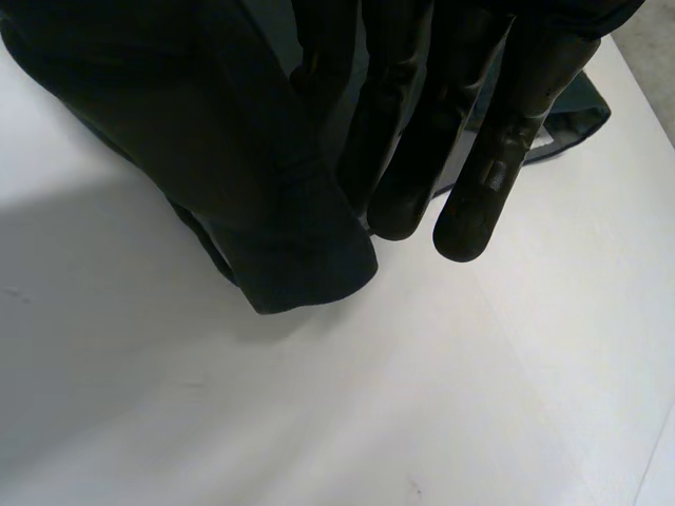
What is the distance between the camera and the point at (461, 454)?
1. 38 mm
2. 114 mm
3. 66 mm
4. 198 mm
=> 4.
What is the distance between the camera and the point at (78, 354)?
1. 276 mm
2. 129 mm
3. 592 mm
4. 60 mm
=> 2.
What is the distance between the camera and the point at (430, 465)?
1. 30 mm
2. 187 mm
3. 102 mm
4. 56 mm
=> 2.
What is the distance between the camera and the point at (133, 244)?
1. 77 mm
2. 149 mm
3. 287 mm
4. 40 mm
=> 2.
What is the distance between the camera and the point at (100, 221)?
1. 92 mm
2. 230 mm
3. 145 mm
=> 3.
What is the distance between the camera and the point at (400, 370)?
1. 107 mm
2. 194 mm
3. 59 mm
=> 2.
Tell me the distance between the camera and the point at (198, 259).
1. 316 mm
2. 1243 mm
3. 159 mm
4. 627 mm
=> 3.
